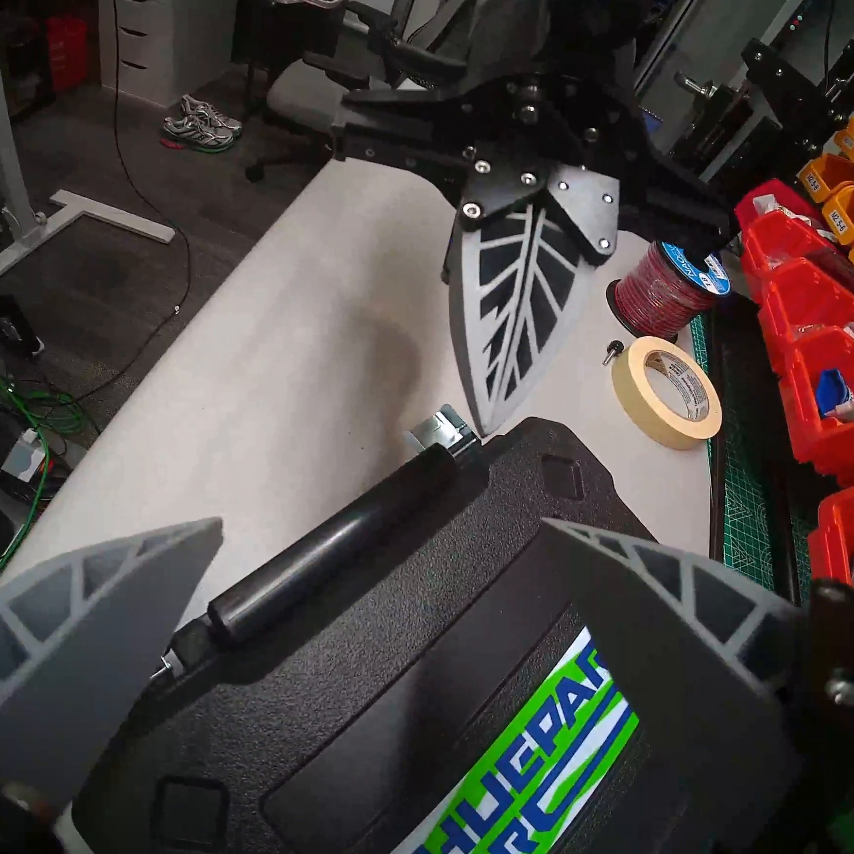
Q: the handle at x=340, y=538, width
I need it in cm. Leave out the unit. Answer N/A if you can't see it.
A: 1.9
